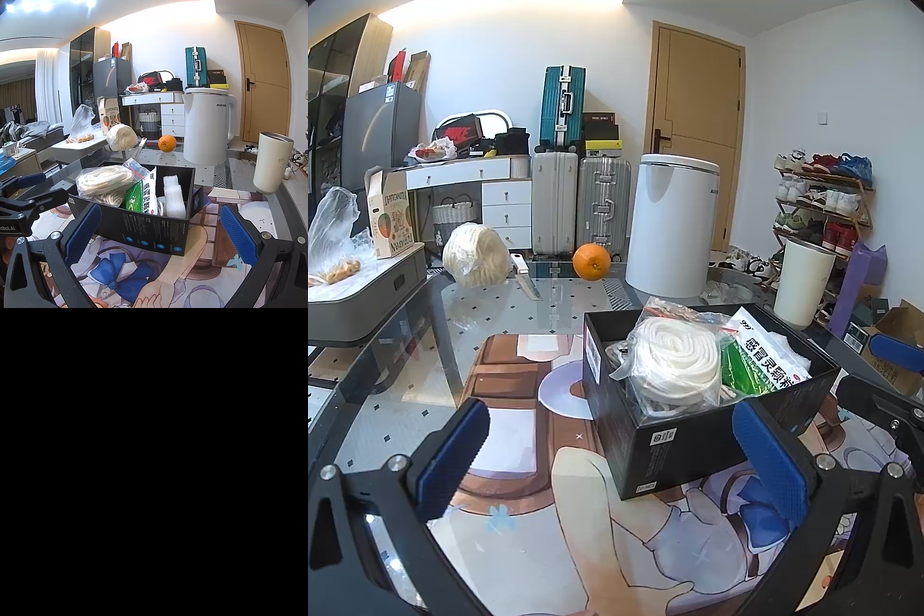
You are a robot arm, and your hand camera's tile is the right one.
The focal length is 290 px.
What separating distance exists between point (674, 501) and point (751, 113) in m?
2.900

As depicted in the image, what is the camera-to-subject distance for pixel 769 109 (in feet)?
5.828

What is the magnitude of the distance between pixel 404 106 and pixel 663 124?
207.9cm

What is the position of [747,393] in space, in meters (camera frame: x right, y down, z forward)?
(0.092, 0.059, 0.183)

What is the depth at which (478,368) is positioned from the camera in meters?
0.257

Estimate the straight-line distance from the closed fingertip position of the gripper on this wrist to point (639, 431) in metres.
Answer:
0.023

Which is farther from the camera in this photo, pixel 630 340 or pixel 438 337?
pixel 438 337

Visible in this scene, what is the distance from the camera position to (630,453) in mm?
132

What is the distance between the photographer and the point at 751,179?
2219 millimetres

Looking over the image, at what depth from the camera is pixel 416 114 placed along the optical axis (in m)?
1.534

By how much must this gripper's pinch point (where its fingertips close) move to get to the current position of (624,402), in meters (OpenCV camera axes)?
(0.006, 0.009, 0.011)

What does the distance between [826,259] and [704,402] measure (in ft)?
1.116

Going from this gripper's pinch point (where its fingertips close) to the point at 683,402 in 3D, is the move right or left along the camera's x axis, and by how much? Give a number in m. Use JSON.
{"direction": "right", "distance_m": 0.037}

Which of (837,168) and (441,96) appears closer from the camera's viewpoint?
(837,168)

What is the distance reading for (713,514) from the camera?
0.474 ft

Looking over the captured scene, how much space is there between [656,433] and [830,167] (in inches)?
69.48

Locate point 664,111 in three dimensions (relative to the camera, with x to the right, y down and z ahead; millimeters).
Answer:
(412, -1652, 2028)

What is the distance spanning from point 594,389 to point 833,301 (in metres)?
1.632

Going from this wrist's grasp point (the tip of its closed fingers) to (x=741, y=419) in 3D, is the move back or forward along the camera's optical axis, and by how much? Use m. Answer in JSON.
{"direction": "back", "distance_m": 0.028}

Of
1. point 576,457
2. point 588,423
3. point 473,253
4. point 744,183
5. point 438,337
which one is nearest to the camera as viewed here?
point 576,457

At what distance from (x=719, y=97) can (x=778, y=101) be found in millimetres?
577

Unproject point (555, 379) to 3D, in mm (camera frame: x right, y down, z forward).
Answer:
(-55, 65, 259)

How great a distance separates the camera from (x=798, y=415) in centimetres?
17.8

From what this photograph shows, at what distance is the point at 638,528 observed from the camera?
0.448ft

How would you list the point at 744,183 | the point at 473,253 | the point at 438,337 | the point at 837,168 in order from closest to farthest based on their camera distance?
the point at 438,337 < the point at 473,253 < the point at 837,168 < the point at 744,183

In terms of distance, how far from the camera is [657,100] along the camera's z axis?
1972 millimetres

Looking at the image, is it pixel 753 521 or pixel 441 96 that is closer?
pixel 753 521
